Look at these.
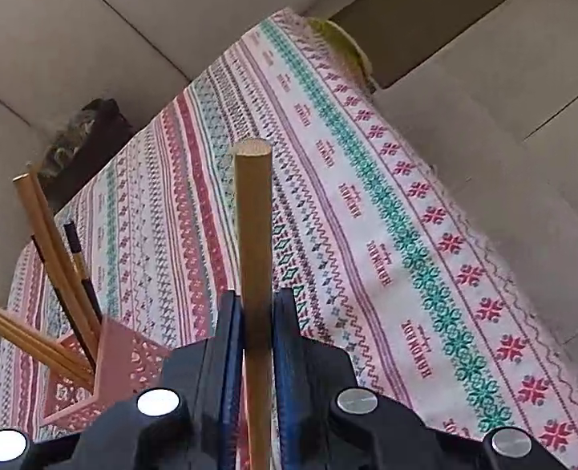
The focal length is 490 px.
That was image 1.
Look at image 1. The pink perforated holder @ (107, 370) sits 29.9 centimeters from the camera.
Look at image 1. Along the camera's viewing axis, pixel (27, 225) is 97.9 centimeters out.
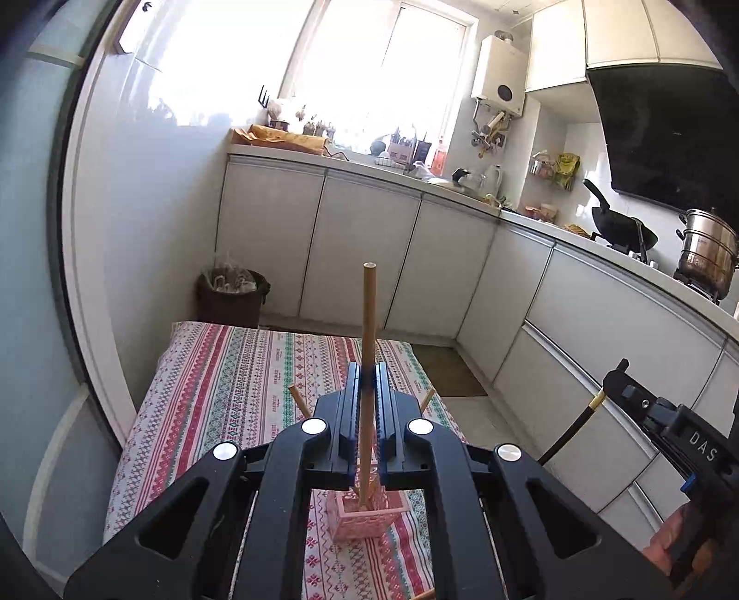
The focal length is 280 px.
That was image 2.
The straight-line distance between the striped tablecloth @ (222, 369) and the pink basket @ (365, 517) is 39.4 centimeters.
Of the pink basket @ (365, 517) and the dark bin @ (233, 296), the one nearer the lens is the pink basket.
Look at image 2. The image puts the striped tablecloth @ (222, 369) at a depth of 49.4 centimeters.
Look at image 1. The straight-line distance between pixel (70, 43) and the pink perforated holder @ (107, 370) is 101.0 centimeters.
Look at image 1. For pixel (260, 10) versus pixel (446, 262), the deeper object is pixel (260, 10).
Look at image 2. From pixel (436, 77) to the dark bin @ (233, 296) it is 178.4 centimeters.
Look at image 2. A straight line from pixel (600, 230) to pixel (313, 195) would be 114.5 centimeters long.
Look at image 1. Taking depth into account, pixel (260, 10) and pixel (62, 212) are 69.3 centimeters apart.
